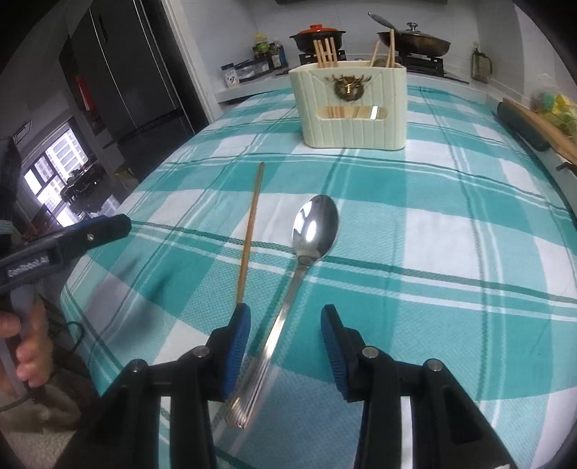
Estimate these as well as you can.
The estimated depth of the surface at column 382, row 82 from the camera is 211mm.
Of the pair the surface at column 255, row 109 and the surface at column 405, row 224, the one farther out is the surface at column 255, row 109.
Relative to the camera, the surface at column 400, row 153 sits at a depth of 273mm.
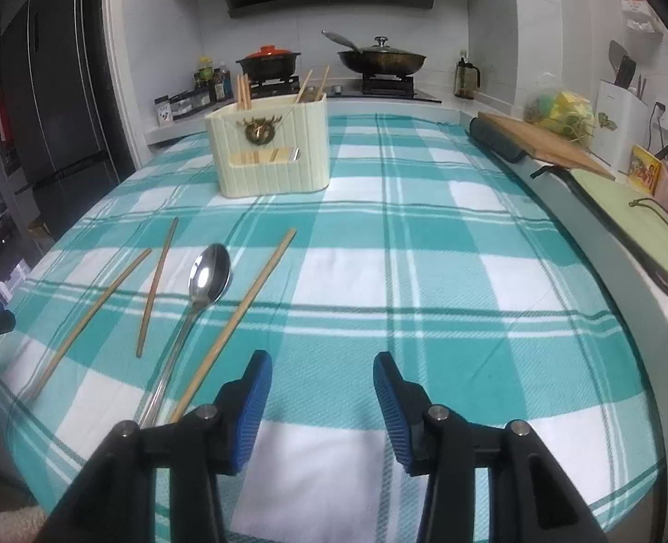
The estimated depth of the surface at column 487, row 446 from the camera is 64mm.
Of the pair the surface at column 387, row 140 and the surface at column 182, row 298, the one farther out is the surface at column 387, row 140.
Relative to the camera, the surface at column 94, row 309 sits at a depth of 218mm.
